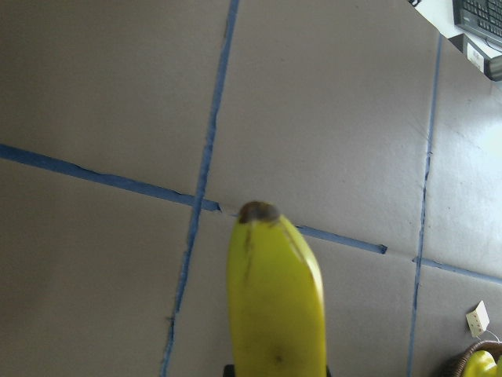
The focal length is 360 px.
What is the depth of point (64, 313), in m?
0.284
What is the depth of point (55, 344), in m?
0.280
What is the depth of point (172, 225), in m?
0.339
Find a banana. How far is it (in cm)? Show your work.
Position in the image: (274, 282)
Edge pixels: (227, 293), (322, 287)
Apparent size = sqrt((322 - 227)^2 + (293 - 287)^2) = 95 px
Actual size ≈ 3.5 cm
Depth = focal length * actual size / apparent size = 360 * 3.5 / 95 = 13.3 cm
